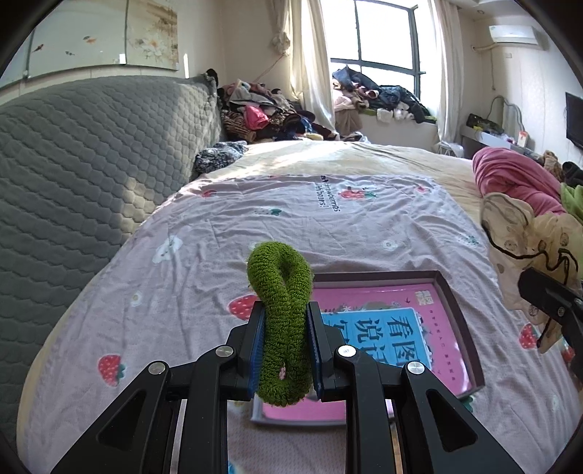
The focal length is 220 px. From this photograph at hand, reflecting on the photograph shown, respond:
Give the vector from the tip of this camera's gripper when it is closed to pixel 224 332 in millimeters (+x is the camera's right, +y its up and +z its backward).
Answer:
(-95, -89, -180)

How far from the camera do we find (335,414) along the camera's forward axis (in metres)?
0.209

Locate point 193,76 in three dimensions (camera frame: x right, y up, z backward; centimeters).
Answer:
(-75.4, 138.3, -128.3)

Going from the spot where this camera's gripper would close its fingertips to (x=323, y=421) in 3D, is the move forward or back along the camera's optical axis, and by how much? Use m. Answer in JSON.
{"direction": "forward", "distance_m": 0.072}

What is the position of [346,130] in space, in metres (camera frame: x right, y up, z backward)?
(0.658, 1.341, -2.213)

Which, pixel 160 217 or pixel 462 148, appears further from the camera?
pixel 462 148

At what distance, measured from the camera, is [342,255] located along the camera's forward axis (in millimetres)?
426

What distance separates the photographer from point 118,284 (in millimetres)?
373

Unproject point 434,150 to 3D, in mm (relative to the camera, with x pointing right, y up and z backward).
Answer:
(1843, 1251, -2189)

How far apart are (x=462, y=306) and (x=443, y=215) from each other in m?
0.329

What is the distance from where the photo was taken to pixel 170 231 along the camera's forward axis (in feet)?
1.714

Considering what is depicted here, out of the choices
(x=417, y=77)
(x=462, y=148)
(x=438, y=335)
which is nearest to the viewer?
(x=438, y=335)

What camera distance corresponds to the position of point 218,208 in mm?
603

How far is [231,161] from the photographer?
1.062m

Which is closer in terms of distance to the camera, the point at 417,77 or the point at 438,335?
the point at 438,335

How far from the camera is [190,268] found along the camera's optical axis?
0.422 meters

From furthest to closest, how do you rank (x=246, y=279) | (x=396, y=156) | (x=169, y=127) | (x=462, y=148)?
(x=462, y=148) > (x=396, y=156) > (x=169, y=127) > (x=246, y=279)

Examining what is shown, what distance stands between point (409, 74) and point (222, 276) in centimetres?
369.2

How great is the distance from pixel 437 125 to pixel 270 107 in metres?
2.110

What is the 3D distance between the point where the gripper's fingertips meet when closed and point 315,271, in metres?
0.268

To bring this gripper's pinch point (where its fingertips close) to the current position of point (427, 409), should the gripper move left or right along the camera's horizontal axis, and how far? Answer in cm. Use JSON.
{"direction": "right", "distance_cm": 4.2}

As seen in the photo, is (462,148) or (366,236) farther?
(462,148)

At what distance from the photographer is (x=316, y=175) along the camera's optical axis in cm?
74.8

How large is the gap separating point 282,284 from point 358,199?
1.836 ft

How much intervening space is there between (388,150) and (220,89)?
4.754ft

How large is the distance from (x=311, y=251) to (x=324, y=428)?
0.316m

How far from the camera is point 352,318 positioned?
0.317 metres
